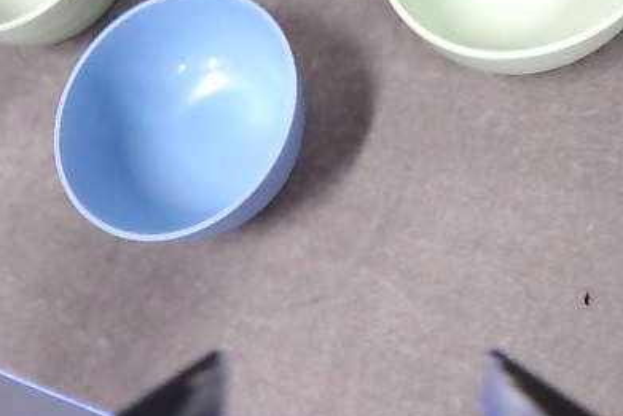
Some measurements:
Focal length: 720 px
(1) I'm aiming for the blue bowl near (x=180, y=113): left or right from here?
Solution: Left, as far as I can tell.
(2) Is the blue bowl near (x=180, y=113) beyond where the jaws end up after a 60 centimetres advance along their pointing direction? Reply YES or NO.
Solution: NO
